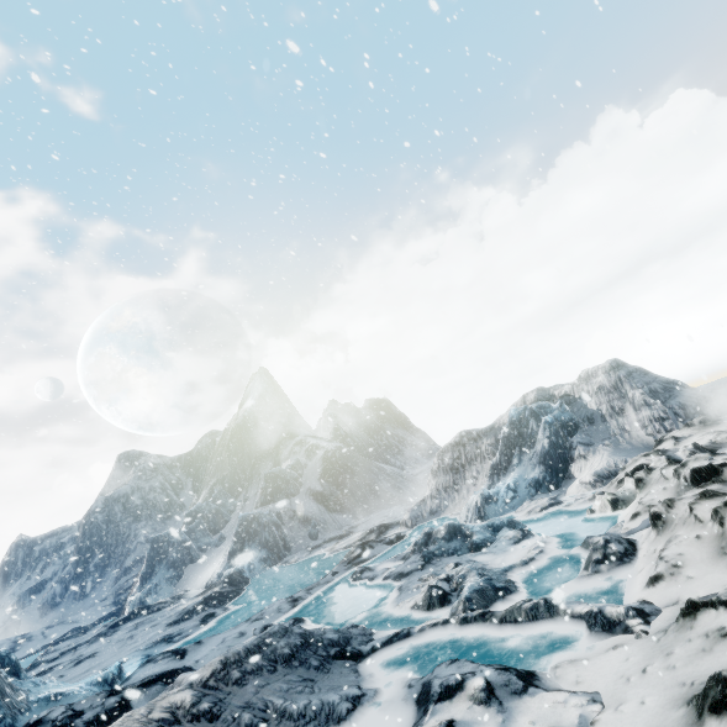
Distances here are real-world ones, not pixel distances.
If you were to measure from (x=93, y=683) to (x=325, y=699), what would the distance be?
15042 millimetres

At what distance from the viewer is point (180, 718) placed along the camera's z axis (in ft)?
28.9

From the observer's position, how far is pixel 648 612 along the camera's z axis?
25.4ft

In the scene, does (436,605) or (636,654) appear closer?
(636,654)

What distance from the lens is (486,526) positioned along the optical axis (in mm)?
18085

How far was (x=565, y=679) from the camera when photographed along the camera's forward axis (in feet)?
23.1

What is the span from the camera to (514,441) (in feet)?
90.5

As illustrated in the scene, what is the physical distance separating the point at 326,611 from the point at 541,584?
398 inches

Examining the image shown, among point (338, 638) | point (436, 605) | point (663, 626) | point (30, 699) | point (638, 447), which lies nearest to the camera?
point (663, 626)

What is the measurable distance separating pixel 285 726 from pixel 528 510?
608 inches

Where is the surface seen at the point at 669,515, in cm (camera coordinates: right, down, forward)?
(784, 394, 1052)

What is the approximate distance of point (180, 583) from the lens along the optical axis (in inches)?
1788

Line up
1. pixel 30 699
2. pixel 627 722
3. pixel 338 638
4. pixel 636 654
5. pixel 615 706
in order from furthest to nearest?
pixel 30 699 → pixel 338 638 → pixel 636 654 → pixel 615 706 → pixel 627 722

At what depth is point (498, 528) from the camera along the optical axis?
17.7m

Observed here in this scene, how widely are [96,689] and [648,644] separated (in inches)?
830

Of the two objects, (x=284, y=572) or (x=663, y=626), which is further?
(x=284, y=572)

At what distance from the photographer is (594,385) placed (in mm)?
26294

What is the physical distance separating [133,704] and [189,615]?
1601 cm

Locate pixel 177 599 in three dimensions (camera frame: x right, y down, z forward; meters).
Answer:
(-18.43, 23.34, 38.89)

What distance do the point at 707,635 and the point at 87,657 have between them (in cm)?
3556

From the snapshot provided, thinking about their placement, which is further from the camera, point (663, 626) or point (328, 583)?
point (328, 583)

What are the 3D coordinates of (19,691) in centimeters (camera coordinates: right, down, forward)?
(-1359, 1299, 1546)

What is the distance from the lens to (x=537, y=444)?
1016 inches
